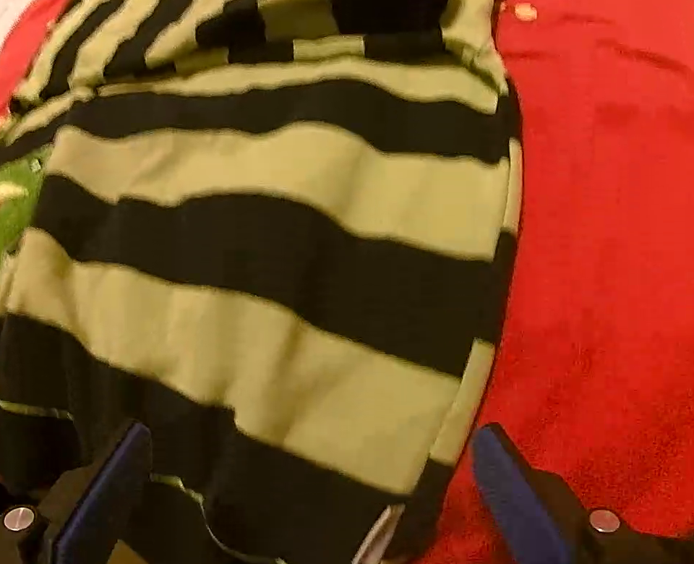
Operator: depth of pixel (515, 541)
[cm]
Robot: Looks like 8.1 centimeters.
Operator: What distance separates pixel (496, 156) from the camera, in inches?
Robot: It's roughly 6.5 inches from the lens.
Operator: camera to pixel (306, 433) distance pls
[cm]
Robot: Approximately 13.9 centimeters.
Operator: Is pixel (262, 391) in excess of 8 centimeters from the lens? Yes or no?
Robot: yes
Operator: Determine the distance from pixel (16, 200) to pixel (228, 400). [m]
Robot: Somewhere around 0.214 meters.
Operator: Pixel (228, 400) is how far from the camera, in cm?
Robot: Looks like 14.4 centimeters.
